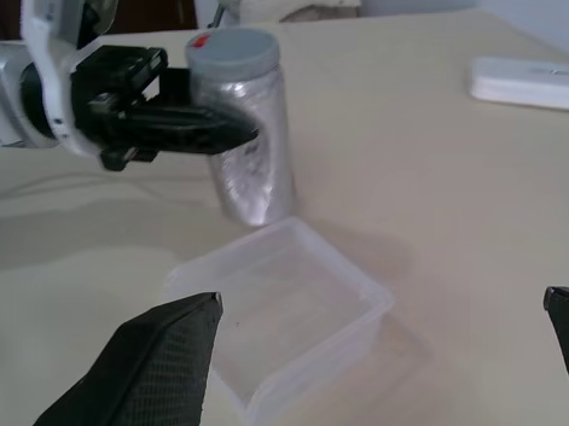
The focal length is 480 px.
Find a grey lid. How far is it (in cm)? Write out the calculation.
Pixel: (239, 53)
Endpoints: (186, 54), (279, 54)
Apparent size = 279 − 186 = 93 px
Actual size ≈ 5.7 cm
Distance from the camera = focal length × actual size ÷ apparent size = 480 × 5.7 ÷ 93 = 29.4 cm
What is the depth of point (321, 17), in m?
1.083
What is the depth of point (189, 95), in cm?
31.0
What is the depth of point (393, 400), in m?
0.291
